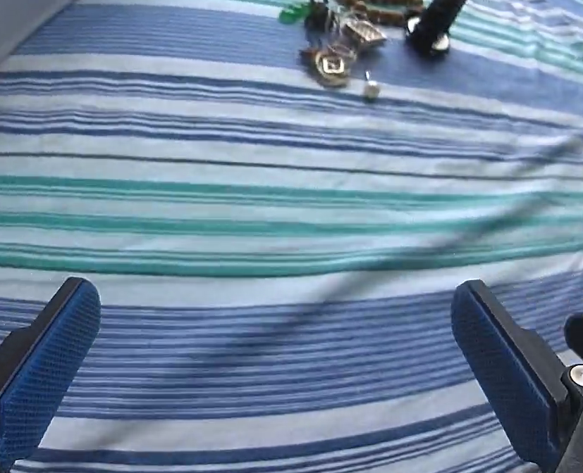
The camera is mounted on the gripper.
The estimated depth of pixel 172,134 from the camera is 22.0 cm.
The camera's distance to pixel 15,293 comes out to 16.6 cm.
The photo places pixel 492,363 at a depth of 9.4 cm.
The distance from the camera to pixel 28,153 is 19.1 cm.
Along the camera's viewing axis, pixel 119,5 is 24.7 cm out.
